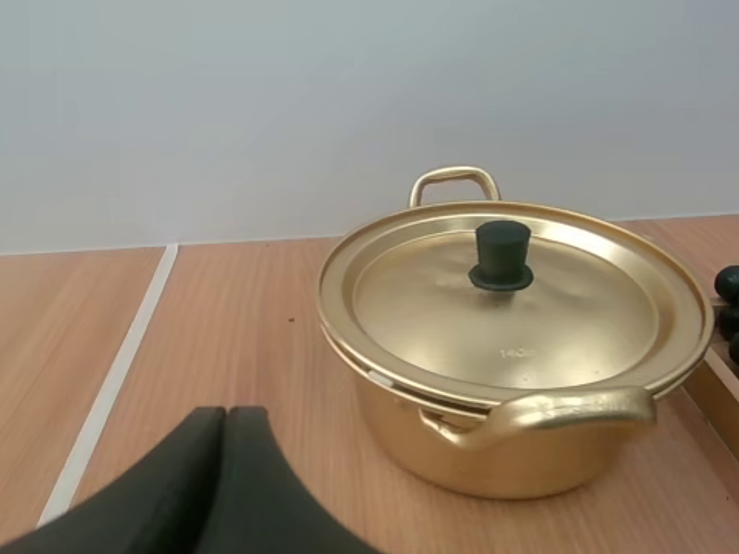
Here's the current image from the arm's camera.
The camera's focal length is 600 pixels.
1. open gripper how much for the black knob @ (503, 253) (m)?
approximately 0.02 m
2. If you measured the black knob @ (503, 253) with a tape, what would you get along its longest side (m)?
approximately 0.03 m
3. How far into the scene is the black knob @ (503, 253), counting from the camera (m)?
approximately 0.26 m
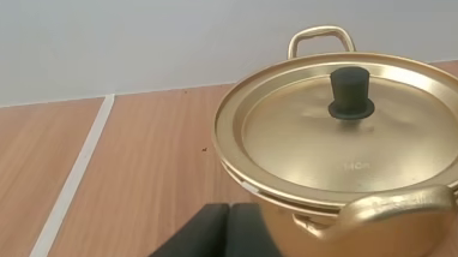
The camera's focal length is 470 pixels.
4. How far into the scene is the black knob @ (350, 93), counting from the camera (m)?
approximately 0.27 m
